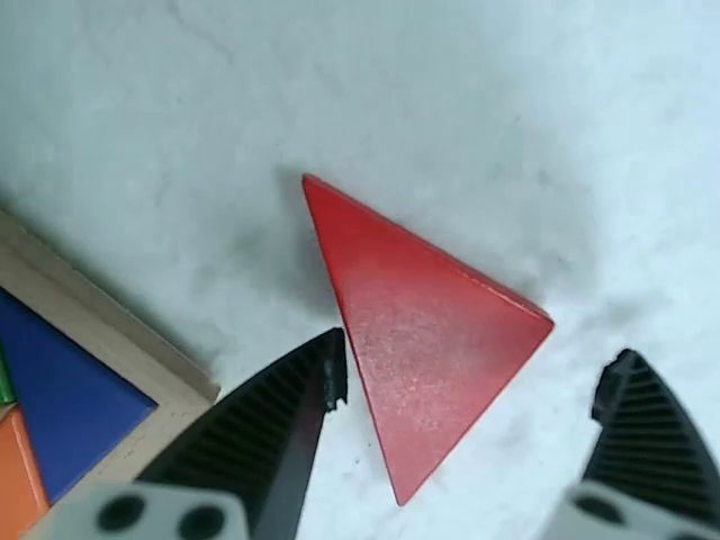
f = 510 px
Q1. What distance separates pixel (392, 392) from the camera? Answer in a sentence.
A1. The depth of pixel (392, 392) is 13.1 cm.

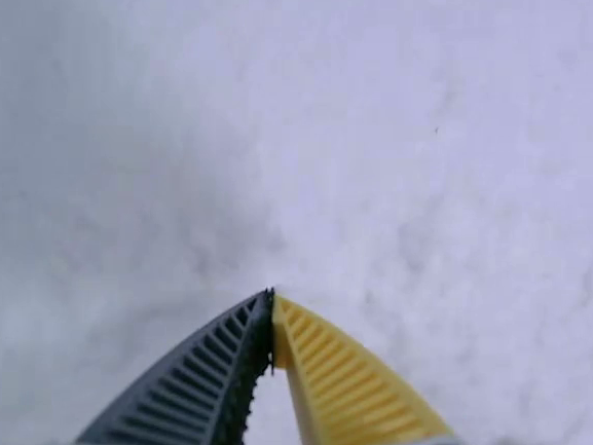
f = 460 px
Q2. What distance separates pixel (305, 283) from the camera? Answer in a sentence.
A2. The depth of pixel (305, 283) is 14.5 cm.

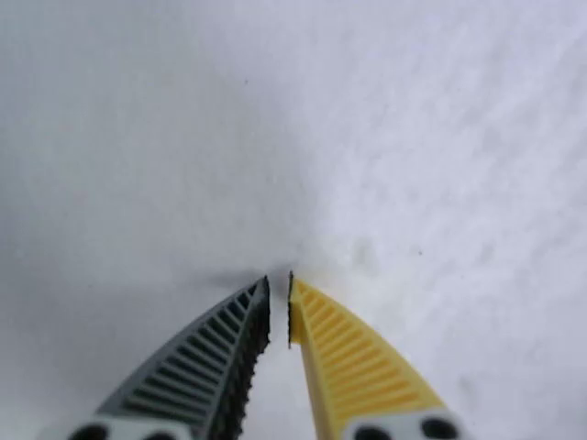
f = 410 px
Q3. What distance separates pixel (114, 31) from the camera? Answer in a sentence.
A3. The depth of pixel (114, 31) is 11.6 cm.

